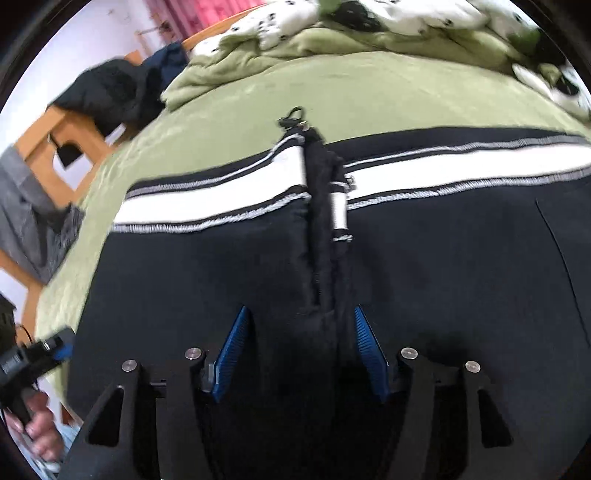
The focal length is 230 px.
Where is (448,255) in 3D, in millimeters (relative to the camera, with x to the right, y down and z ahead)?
(82, 2, 107)

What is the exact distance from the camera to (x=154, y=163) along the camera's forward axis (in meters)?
0.349

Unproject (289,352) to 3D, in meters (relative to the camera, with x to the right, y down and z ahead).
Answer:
(-0.005, 0.051, 0.108)

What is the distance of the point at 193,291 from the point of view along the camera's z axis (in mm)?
149

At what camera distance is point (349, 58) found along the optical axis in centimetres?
38.9

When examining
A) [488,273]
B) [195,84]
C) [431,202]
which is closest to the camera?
[488,273]

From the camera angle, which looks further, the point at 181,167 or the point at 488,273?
the point at 181,167

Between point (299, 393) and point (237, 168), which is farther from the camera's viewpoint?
point (237, 168)

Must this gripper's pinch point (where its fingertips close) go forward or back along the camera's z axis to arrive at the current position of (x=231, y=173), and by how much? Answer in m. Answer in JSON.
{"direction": "forward", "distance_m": 0.040}

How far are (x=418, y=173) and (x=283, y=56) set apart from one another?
626mm

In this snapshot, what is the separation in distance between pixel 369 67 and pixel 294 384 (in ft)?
1.661

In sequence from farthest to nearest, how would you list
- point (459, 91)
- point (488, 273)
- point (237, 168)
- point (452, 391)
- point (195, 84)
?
1. point (195, 84)
2. point (459, 91)
3. point (237, 168)
4. point (488, 273)
5. point (452, 391)

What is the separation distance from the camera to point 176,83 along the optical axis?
1.827 ft

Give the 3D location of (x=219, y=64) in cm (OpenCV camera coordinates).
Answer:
(-24.5, -57.3, 48.9)

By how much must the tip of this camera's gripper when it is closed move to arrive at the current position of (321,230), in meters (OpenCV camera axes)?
(0.012, -0.049, 0.003)

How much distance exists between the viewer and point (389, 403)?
5.7 cm

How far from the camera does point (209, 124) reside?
0.351 m

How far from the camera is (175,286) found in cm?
15.4

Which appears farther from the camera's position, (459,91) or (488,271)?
(459,91)

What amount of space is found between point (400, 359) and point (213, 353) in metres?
0.070

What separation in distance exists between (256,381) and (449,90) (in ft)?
1.372

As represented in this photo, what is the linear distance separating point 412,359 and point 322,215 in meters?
0.094

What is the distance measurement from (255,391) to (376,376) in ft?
0.224

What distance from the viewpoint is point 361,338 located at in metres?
0.095

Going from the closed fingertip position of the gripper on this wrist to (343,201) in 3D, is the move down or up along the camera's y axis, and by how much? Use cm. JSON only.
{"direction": "up", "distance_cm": 6.8}

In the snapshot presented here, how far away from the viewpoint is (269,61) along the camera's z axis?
19.30 inches

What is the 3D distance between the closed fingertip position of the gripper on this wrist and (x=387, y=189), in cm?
9.6
